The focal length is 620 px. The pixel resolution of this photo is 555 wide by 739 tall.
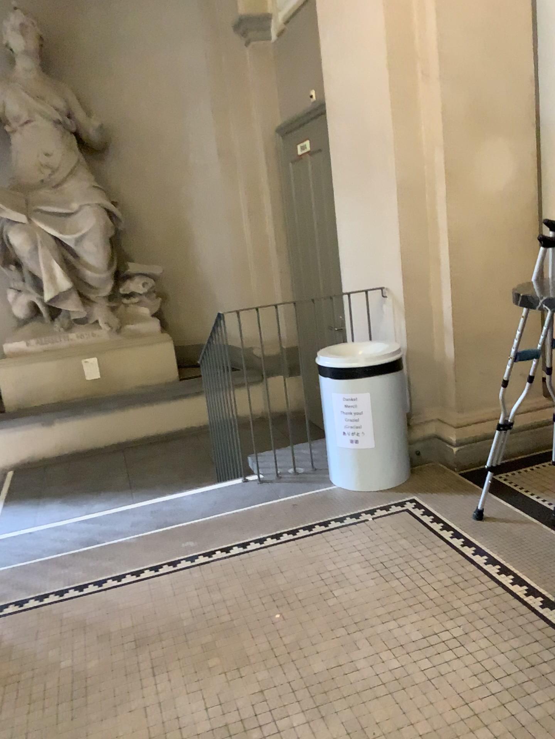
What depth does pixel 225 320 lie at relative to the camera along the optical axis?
133 inches

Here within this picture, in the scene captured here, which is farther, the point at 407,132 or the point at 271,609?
the point at 407,132

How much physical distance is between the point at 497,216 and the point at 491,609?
79.1 inches

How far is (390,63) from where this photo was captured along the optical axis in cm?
314

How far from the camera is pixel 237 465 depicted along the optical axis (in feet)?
12.0

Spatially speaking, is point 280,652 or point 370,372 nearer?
point 280,652

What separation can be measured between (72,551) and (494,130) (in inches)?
116

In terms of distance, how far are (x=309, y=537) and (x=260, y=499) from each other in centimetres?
54

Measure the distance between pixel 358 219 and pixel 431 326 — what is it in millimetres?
780

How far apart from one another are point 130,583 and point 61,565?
0.41 meters

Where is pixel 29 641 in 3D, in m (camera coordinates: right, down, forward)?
(-0.94, 1.03, 2.32)

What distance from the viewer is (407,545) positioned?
8.70 feet

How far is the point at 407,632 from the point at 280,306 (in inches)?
74.4

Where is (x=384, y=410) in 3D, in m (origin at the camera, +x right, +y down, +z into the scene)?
(0.54, 0.22, 3.16)

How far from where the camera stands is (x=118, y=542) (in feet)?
9.78

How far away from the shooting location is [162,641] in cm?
222

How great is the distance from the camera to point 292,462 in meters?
3.68

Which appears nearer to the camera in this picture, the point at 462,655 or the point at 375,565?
the point at 462,655

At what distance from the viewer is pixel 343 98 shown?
11.7 feet

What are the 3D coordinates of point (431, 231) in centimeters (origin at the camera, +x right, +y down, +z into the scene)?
(80, -72, 327)

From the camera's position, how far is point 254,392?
136 inches

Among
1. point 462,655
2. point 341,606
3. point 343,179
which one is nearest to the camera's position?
point 462,655

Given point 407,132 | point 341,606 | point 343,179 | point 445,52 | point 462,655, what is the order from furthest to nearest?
point 343,179
point 407,132
point 445,52
point 341,606
point 462,655
